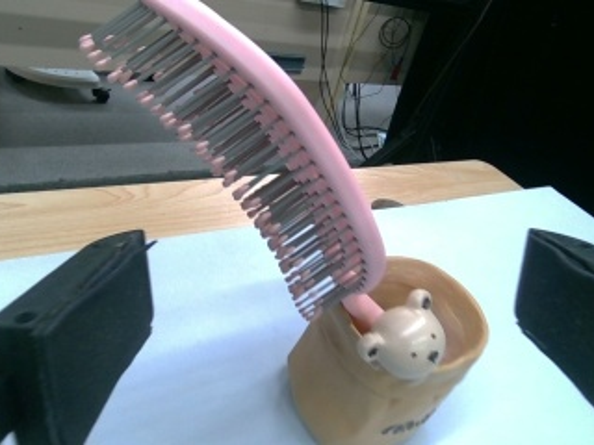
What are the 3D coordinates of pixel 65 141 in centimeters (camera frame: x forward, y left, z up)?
(138.2, 80.8, 28.2)

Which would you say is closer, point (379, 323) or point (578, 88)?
point (379, 323)

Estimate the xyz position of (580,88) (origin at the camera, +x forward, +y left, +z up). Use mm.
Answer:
(1206, -846, 403)

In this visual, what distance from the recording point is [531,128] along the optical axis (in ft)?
4.450

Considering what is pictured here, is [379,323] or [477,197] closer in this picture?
[379,323]

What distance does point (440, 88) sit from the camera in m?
1.325

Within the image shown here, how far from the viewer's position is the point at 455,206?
43.2cm

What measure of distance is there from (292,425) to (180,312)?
0.094 meters

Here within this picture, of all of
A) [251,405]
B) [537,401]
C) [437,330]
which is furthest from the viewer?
[537,401]

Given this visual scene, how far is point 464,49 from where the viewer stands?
1235mm

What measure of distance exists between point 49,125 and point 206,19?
1.640 meters

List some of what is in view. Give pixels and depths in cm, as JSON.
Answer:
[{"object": "hairbrush", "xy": [270, 158], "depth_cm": 10.8}]

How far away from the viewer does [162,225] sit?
1.074ft

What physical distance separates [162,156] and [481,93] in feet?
3.755

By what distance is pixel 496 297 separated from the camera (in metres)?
0.333

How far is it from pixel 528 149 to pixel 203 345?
1454 millimetres

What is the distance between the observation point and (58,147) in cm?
134.7

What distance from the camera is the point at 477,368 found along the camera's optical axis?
27.1cm
